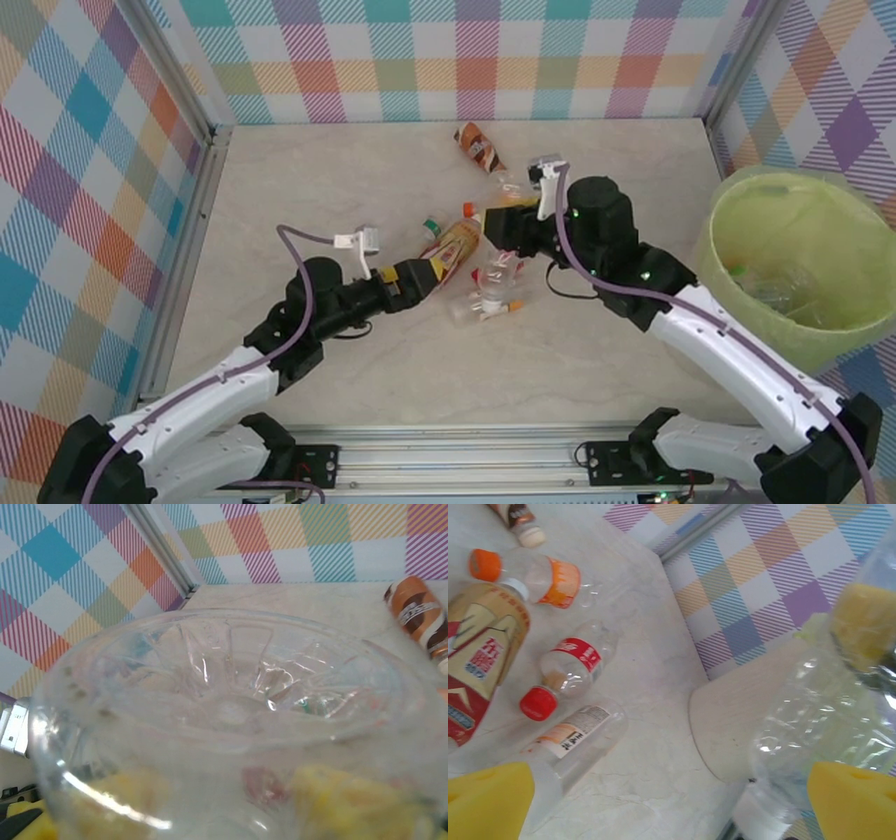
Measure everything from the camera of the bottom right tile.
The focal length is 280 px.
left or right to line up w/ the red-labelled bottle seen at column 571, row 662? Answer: Left
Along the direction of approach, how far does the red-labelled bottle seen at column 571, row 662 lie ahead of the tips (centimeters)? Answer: Approximately 19.6 centimeters
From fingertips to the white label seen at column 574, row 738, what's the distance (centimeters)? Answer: Approximately 18.3 centimeters
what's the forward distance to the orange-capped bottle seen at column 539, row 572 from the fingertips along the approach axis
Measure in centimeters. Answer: Approximately 26.0 centimeters
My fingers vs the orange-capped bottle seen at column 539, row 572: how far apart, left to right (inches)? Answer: Left 5.8 inches
